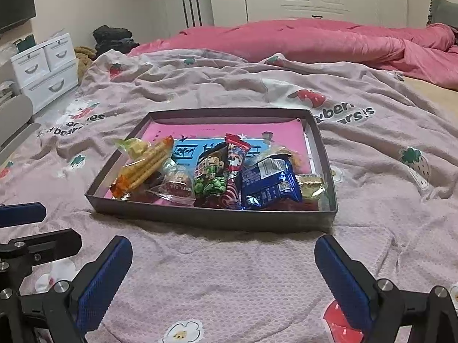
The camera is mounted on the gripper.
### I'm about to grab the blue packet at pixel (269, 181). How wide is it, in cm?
5.9

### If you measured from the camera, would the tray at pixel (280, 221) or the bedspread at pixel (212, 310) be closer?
bedspread

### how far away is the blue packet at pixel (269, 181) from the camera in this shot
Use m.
0.234

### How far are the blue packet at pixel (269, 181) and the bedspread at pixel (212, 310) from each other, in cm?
14.0

